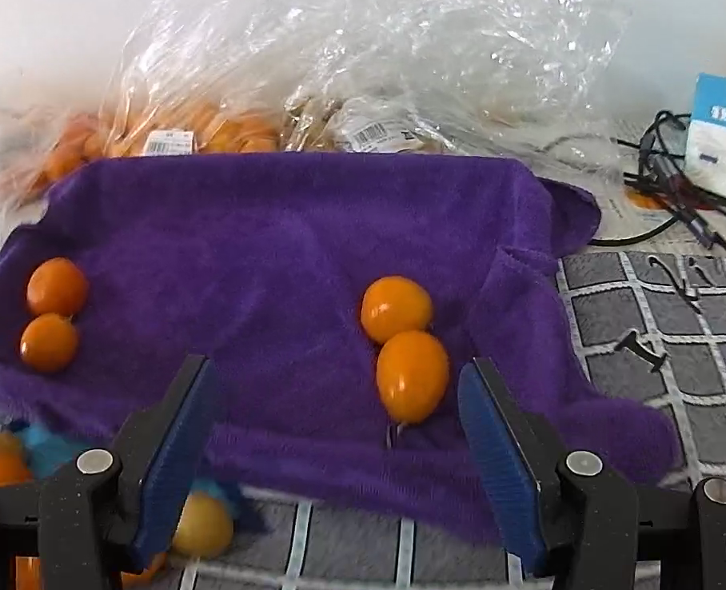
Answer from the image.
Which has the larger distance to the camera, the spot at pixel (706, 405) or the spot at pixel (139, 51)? the spot at pixel (139, 51)
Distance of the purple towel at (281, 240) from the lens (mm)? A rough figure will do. 309mm
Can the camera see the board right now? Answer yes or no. no
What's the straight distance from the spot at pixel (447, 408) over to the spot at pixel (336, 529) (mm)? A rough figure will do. 72mm
